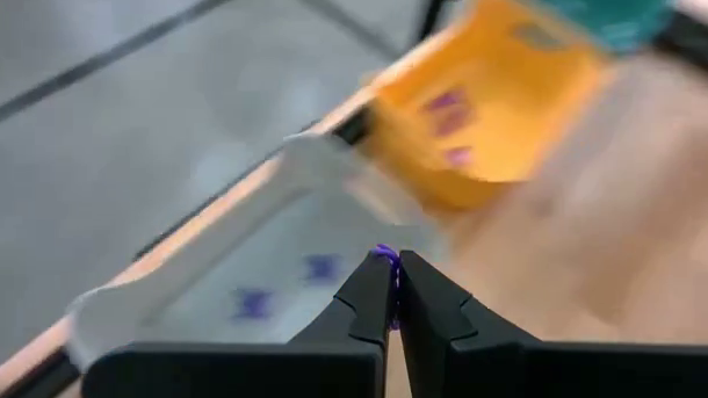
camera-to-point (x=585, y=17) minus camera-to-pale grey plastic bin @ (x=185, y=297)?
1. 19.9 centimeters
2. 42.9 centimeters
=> 1.
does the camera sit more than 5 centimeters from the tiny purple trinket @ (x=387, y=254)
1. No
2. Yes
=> 2.
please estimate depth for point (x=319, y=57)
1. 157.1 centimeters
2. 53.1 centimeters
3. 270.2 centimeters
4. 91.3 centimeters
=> 1.
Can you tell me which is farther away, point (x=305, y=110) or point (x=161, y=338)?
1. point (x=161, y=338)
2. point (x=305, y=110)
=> 2.
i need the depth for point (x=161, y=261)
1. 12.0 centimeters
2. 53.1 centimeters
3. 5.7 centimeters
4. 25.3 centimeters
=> 4.
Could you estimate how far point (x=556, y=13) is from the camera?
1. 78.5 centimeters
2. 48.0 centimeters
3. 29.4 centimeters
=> 2.
